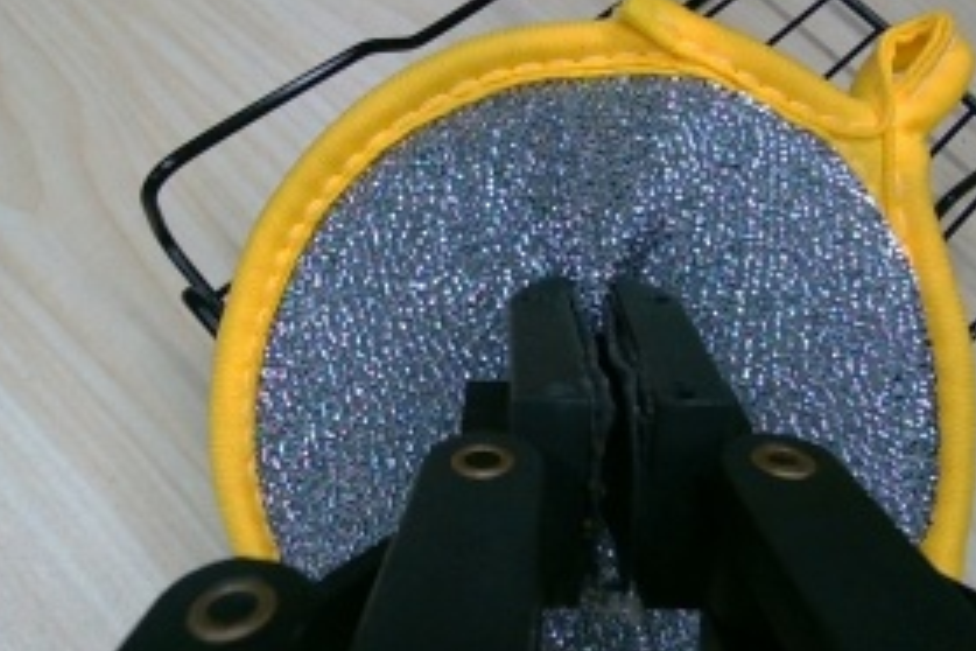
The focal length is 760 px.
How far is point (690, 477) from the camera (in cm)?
7.7
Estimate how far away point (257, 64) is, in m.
0.227
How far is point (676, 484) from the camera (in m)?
0.077
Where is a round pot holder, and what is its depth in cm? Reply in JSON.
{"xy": [596, 152], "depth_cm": 11.8}
